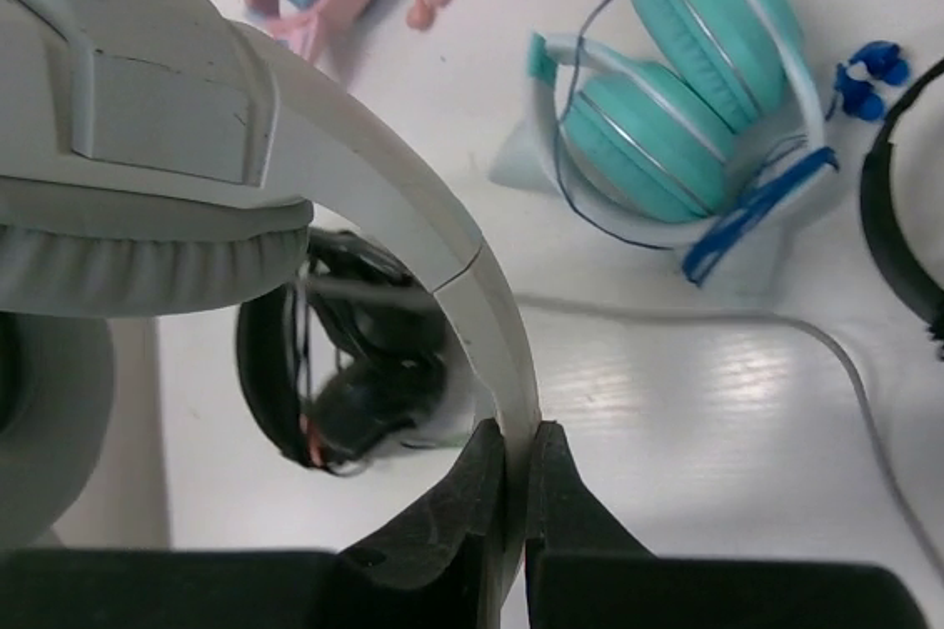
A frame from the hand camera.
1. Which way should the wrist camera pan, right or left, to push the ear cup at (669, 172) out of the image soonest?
left
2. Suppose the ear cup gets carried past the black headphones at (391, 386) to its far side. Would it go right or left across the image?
left
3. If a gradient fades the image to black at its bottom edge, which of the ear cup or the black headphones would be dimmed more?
the black headphones
